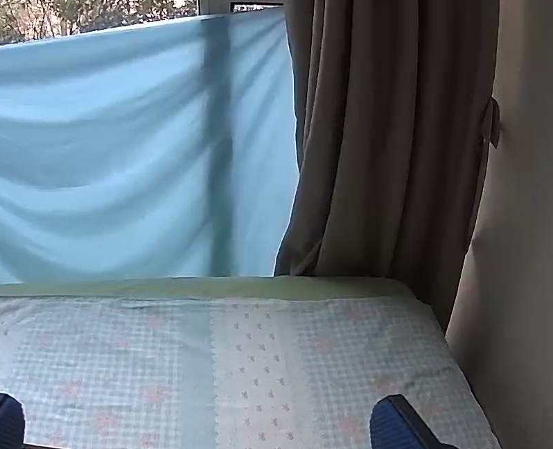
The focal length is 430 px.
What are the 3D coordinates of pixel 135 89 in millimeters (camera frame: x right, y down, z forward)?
(-343, -354, 1006)

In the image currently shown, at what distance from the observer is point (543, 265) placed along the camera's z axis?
76.4 centimetres

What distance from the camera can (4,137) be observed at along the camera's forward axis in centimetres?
98.9

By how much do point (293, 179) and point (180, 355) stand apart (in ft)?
1.95

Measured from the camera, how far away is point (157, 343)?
0.82 m

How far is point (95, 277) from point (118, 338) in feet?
1.54

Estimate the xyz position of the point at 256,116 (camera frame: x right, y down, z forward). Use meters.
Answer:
(-0.046, -0.282, 1.091)

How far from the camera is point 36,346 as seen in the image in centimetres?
77.5

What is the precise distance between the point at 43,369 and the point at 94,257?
0.52m

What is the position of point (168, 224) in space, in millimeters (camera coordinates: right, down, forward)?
(-307, -3, 1187)

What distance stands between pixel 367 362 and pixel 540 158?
0.57 metres

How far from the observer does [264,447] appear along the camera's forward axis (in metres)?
0.63

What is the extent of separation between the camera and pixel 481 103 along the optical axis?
86.9 cm

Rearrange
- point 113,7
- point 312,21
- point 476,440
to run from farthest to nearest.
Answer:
point 113,7 → point 312,21 → point 476,440

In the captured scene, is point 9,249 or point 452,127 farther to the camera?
point 9,249

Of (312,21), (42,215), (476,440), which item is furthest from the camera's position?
(42,215)

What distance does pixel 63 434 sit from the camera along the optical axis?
599mm

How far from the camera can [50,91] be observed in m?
0.96

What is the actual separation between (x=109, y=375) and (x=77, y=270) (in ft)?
1.88

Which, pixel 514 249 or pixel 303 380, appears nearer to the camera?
pixel 303 380

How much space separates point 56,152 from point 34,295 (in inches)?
15.65

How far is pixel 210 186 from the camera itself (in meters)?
1.16

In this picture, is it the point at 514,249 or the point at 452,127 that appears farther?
the point at 452,127
